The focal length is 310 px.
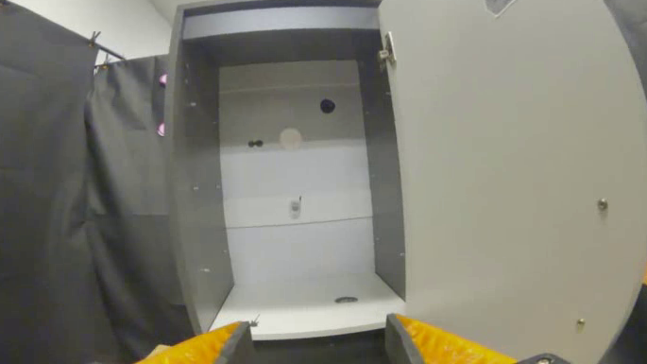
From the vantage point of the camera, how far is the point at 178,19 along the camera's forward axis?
0.428 metres

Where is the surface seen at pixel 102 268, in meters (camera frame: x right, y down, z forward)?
(-0.920, 0.432, 0.971)

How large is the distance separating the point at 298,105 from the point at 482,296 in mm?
634

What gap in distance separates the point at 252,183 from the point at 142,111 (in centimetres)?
80.1

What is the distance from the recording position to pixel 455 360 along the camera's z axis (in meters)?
0.088

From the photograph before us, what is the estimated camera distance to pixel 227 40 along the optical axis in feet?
1.605

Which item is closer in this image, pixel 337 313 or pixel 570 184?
pixel 570 184

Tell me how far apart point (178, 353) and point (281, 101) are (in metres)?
0.713

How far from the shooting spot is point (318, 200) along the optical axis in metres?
0.755

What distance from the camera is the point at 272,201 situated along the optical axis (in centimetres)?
73.8

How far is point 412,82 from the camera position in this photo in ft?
1.362

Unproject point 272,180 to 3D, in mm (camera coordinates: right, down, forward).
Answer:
(-126, -5, 737)

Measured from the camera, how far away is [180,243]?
0.433 meters

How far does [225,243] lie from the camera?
0.700 meters

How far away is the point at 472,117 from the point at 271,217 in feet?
1.852

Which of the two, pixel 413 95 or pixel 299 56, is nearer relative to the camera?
pixel 413 95

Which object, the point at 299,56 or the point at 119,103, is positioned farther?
the point at 119,103

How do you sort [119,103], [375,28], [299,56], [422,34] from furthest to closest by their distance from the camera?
[119,103]
[299,56]
[375,28]
[422,34]

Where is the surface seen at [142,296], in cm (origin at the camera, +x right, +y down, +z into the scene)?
(-74.1, 54.9, 100.4)

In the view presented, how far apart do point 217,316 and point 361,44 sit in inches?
28.03

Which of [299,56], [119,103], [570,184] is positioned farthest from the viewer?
[119,103]

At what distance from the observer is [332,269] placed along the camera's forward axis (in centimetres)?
76.6

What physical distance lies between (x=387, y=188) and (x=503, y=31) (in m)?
0.441
